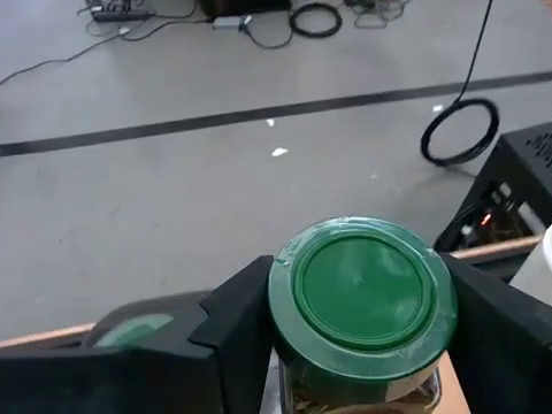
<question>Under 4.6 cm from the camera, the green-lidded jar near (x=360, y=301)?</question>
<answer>No</answer>
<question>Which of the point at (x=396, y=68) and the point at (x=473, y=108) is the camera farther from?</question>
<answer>The point at (x=396, y=68)</answer>
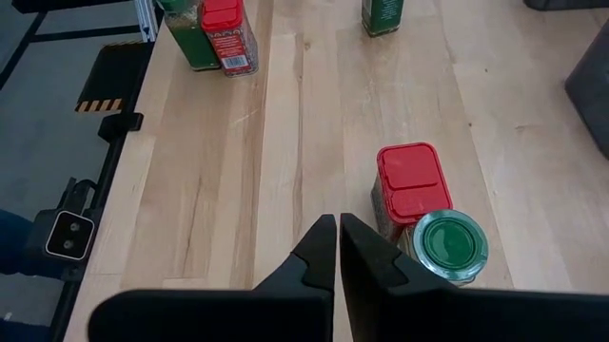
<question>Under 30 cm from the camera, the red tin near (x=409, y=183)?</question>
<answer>Yes</answer>
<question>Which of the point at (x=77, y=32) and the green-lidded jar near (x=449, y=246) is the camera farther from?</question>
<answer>The point at (x=77, y=32)</answer>
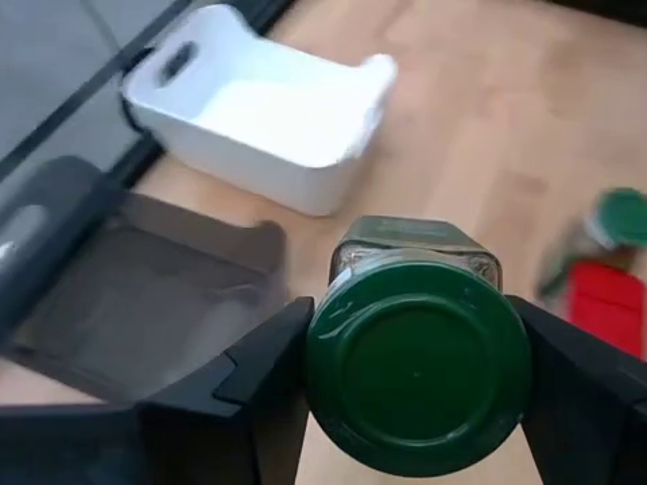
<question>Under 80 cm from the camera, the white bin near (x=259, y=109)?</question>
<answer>Yes</answer>
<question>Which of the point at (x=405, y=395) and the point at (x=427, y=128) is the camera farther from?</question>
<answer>The point at (x=427, y=128)</answer>
